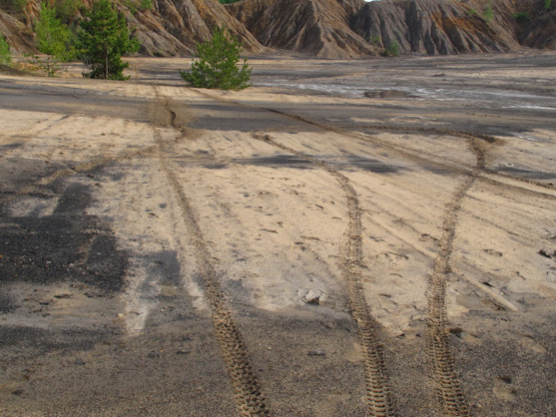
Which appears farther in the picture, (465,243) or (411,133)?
(411,133)

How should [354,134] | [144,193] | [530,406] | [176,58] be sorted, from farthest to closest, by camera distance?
[176,58] > [354,134] > [144,193] > [530,406]

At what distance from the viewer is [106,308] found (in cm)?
485

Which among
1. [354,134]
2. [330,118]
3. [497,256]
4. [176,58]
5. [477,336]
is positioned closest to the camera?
[477,336]

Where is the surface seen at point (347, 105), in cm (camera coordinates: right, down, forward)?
(254, -375, 2035)

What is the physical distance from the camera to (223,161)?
1018cm

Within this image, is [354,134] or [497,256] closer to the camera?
[497,256]

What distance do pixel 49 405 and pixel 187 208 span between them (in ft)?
13.0

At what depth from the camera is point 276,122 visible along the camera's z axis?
50.8 feet

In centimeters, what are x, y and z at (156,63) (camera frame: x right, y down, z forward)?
(-1218, -1467, 5777)

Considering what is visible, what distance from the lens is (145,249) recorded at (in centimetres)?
602

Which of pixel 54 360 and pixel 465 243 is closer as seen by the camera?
pixel 54 360

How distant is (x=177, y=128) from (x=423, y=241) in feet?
29.1

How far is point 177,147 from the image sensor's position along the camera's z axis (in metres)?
11.4

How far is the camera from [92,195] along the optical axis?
7.77 m

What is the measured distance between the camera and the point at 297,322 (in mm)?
4641

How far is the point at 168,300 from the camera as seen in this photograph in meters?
4.99

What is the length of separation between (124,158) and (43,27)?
3088 cm

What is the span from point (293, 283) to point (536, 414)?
2466mm

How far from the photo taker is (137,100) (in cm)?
1975

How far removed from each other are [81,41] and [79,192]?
25040mm

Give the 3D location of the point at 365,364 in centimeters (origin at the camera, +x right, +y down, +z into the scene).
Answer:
(61, 106, 397)

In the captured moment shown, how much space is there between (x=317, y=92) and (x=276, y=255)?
71.8 feet
